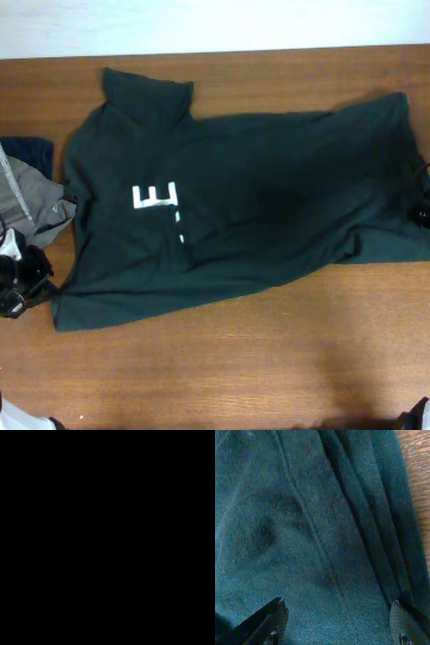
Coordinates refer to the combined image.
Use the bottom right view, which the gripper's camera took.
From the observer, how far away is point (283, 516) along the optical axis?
114 millimetres

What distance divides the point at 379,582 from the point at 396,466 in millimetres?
55

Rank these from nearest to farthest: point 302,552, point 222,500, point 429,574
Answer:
point 429,574
point 302,552
point 222,500

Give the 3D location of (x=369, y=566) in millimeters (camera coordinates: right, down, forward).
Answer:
(24, 14, 95)

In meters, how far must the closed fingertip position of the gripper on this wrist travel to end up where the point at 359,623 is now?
0.019

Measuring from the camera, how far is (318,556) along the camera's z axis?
0.353ft

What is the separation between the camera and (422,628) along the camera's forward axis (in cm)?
6.1

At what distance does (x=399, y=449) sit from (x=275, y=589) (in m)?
0.106

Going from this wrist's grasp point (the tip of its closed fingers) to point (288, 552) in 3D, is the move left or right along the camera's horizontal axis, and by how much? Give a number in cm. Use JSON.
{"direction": "left", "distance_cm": 2.8}

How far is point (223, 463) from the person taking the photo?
0.428ft

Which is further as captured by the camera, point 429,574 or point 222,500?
point 222,500

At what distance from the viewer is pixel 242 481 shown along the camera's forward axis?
0.411 feet

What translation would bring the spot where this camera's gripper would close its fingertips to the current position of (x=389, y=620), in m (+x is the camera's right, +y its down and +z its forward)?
(0.027, 0.008, 0.002)

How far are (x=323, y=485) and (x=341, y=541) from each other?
0.030m

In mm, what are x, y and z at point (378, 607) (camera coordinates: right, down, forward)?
(29, 36, 97)

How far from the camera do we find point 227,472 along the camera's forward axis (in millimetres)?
131

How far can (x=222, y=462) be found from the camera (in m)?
0.131

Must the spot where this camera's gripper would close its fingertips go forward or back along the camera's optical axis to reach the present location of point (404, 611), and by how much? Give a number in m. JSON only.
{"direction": "back", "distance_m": 0.018}

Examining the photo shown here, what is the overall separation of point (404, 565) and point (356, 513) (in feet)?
0.110

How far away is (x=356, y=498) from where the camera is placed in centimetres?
9.3

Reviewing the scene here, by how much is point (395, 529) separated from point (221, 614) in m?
0.150

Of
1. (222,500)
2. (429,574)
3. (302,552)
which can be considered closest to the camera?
(429,574)

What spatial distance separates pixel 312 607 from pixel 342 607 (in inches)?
0.77

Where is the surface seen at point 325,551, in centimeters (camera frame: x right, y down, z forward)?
(0.2, 0.8, 10.5)

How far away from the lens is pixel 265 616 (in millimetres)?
74

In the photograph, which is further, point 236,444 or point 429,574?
point 236,444

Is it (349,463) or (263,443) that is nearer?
(349,463)
